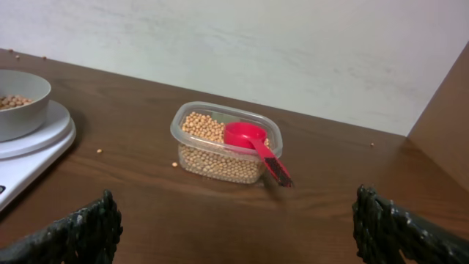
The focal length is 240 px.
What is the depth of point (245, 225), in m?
0.294
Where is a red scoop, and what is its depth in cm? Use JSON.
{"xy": [253, 139], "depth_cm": 32.7}
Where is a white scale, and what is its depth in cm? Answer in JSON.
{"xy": [30, 152], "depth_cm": 28.3}
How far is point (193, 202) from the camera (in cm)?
30.9
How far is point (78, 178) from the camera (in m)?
0.301
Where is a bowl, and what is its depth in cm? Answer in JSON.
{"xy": [22, 118], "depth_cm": 26.2}
